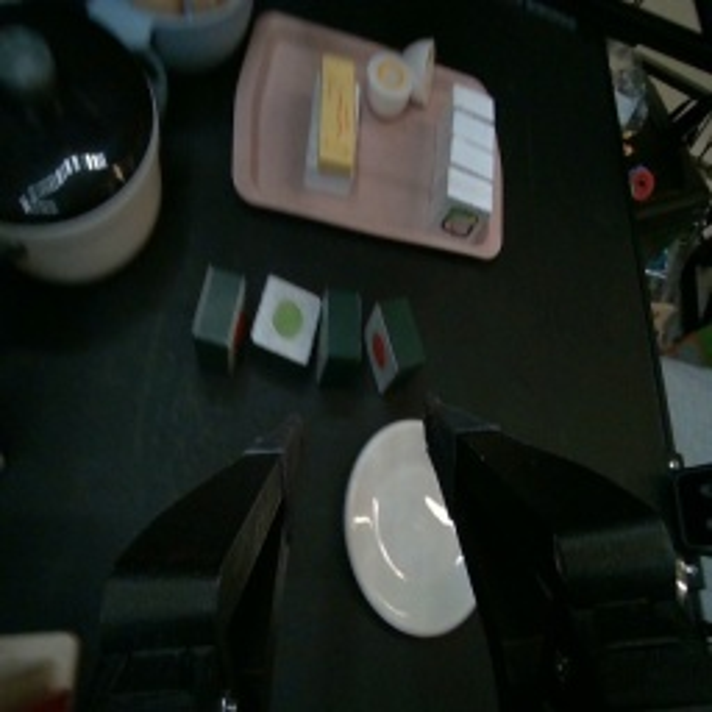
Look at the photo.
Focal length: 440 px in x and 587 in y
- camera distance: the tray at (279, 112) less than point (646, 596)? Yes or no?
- No.
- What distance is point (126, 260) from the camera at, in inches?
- About 10.8 inches.
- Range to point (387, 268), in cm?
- About 33.3 centimetres.
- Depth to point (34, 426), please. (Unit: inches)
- About 9.7 inches.
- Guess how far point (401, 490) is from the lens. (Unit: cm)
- About 28.7 centimetres.
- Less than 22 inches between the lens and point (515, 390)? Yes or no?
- Yes.
